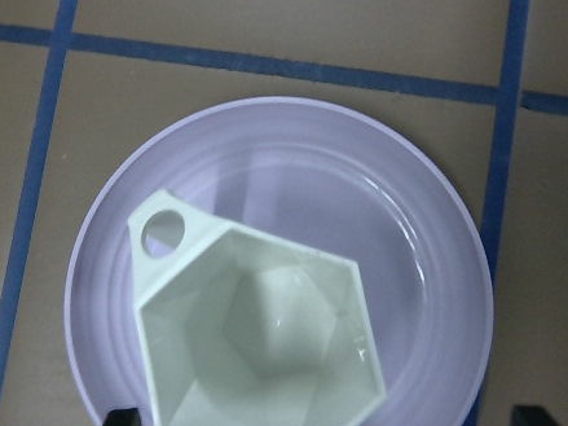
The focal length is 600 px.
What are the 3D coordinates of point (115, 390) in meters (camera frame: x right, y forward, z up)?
(-0.091, 0.327, -0.096)

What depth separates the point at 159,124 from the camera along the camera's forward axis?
34.5 cm

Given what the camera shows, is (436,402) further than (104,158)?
No

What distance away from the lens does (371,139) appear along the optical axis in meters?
0.332

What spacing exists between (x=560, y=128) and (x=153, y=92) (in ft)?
0.763

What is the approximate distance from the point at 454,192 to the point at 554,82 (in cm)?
8.9

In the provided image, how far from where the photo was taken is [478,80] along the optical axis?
1.102ft

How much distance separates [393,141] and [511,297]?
4.40 inches

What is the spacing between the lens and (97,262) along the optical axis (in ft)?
1.083

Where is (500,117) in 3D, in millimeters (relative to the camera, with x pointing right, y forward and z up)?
(121, 333, 54)

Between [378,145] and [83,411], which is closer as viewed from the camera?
[378,145]

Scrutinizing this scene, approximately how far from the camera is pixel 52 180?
35.3 cm

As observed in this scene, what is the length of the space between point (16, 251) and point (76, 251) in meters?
0.056

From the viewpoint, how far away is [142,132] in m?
0.346

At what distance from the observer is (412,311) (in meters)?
0.329

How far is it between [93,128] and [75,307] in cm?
10.3

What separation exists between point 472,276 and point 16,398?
0.897 feet

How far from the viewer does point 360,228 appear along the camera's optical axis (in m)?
0.336

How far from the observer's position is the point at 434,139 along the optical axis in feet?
1.103

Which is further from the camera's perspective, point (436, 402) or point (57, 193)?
point (57, 193)

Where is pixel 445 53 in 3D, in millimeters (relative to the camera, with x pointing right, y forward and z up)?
(92, 336, 90)
